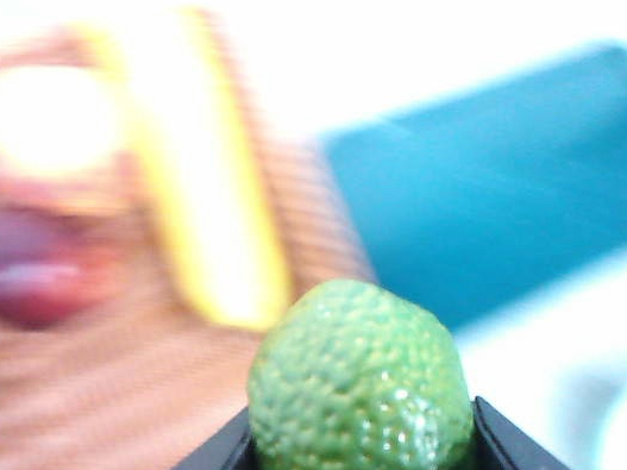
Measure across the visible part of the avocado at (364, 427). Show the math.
True size ≈ 4.2 cm
Endpoints: (252, 437), (474, 418)
Apparent size = √((474 - 252)² + (437 - 418)²) = 223 px
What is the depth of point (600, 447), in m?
0.327
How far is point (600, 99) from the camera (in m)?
0.395
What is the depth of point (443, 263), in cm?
34.1
